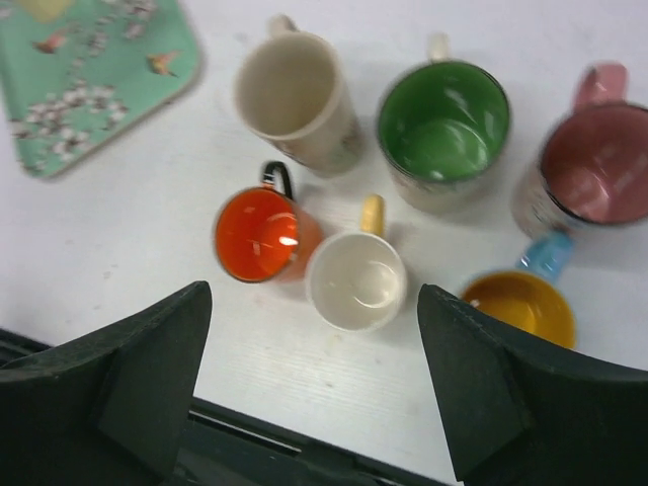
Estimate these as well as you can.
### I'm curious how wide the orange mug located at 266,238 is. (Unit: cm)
9.1

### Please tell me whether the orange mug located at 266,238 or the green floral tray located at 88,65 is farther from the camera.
green floral tray

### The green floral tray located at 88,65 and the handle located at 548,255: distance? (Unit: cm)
62.4

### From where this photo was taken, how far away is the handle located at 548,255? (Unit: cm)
28.2

